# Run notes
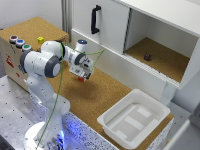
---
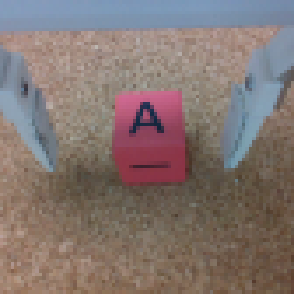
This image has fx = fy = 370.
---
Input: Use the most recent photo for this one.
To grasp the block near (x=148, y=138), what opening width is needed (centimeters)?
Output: 3.2 centimetres
